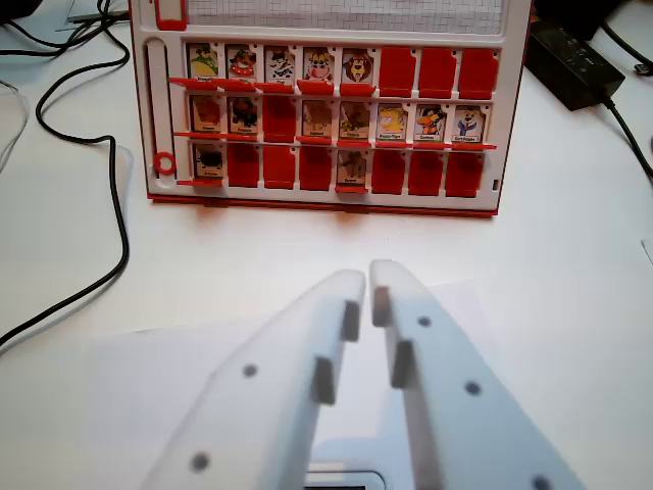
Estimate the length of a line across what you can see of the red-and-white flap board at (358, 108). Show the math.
Actual size ~ 30.3 cm
Opposite edges: (140, 108), (514, 108)
Apparent size = 514 - 140 = 374 px
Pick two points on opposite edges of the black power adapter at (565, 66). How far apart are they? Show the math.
Actual size ~ 6.0 cm
Opposite edges: (548, 87), (586, 43)
Apparent size = sqrt((586 - 548)**2 + (87 - 43)**2) = 58 px
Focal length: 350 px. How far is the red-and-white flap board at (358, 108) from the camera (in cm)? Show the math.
Depth = focal length * actual size / apparent size = 350 * 30.3 / 374 = 28.4 cm
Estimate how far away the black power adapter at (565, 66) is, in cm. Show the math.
Depth = focal length * actual size / apparent size = 350 * 6.0 / 58 = 36.2 cm
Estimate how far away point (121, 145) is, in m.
0.358
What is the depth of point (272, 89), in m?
0.282
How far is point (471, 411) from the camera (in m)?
0.057
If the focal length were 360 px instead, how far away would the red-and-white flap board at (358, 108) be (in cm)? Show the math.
Depth = focal length * actual size / apparent size = 360 * 30.3 / 374 = 29.2 cm
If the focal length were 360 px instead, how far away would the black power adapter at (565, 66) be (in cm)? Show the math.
Depth = focal length * actual size / apparent size = 360 * 6.0 / 58 = 37.2 cm
